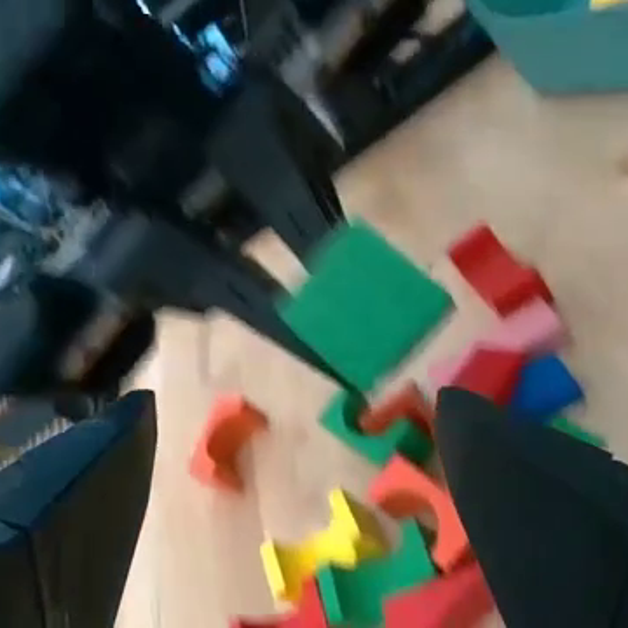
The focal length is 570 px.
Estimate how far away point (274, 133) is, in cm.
15.1
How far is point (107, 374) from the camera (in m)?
0.214
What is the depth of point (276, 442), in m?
0.405
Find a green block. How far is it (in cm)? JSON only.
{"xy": [368, 306], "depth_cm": 12.8}
